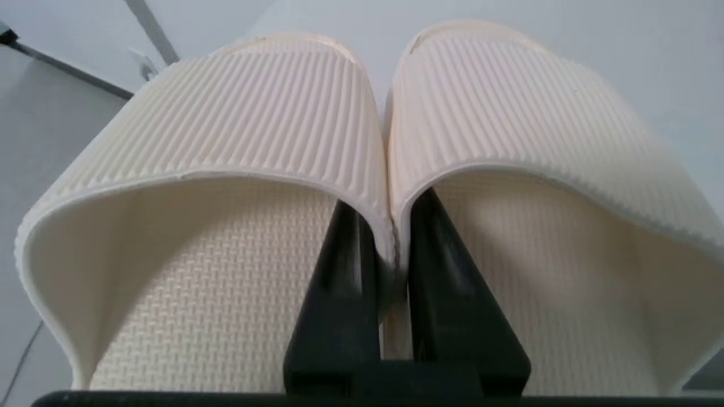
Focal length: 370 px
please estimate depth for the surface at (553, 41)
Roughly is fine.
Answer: around 37 cm
